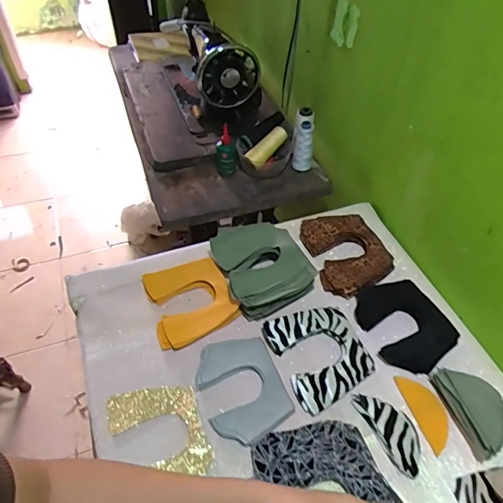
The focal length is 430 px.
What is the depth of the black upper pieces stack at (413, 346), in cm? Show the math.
Edges: (363, 288), (437, 362)
Physical span ≈ 17.2 cm
Span in the image = √((437 − 363)² + (362 − 288)²) = 105 px
Distance = focal length × physical span / span in the image = 430 × 17.2 / 105 = 70.4 cm
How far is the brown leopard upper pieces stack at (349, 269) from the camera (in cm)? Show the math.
Edges: (317, 217), (354, 296)
Physical span ≈ 16.3 cm
Span in the image = √((354 − 317)² + (296 − 217)²) = 87 px
Distance = focal length × physical span / span in the image = 430 × 16.3 / 87 = 80.6 cm
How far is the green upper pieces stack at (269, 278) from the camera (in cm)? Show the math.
Edges: (221, 227), (270, 314)
Physical span ≈ 17.4 cm
Span in the image = √((270 − 221)² + (314 − 227)²) = 100 px
Distance = focal length × physical span / span in the image = 430 × 17.4 / 100 = 74.8 cm
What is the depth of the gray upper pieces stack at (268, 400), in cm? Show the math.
Edges: (209, 344), (255, 442)
Physical span ≈ 15.9 cm
Span in the image = √((255 − 209)² + (442 − 344)²) = 108 px
Distance = focal length × physical span / span in the image = 430 × 15.9 / 108 = 63.3 cm
